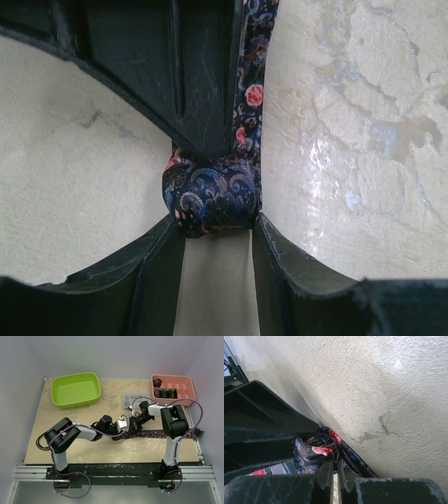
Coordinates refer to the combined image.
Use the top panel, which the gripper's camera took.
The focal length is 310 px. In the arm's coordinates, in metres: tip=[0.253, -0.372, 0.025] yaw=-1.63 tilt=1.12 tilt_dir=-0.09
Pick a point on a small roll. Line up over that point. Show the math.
Small roll: at (213, 197)
Going straight down, the gripper lands at: (218, 217)
Offset right in the image: about -0.002 m
Offset up in the image: about 0.006 m
Image right, in the arm's axes = (cos(yaw), sin(yaw)) = (cos(-1.63), sin(-1.63)) = (-0.059, -0.998)
Image up, in the arm's axes = (-sin(yaw), cos(yaw)) = (0.998, -0.059)
Move = offset right * image right + offset up * image up = -0.002 * (-0.059, -0.998) + 0.006 * (0.998, -0.059) = (0.006, 0.002) m
New position = tip + move = (0.253, -0.372) + (0.006, 0.002) = (0.259, -0.370) m
Length of the move = sqrt(0.006^2 + 0.002^2) = 0.006 m
Lined up before moving (within 0.02 m)? 0.006 < 0.02, so yes
